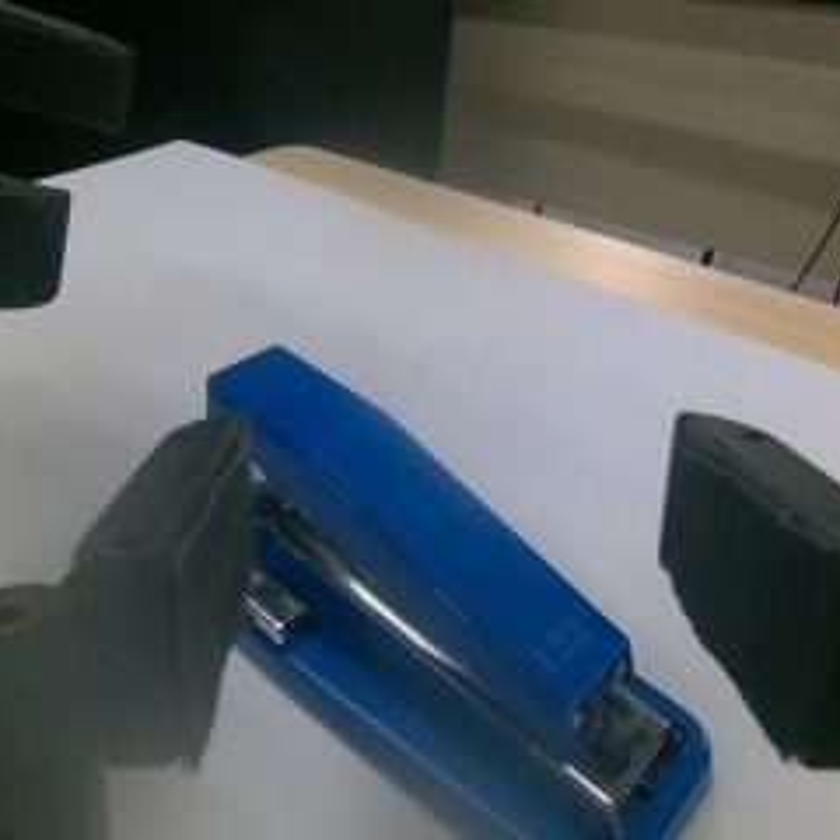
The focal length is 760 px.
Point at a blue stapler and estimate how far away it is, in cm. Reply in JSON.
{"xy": [425, 635], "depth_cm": 16.1}
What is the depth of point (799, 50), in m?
1.159
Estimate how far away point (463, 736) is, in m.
0.155
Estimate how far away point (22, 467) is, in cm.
24.5
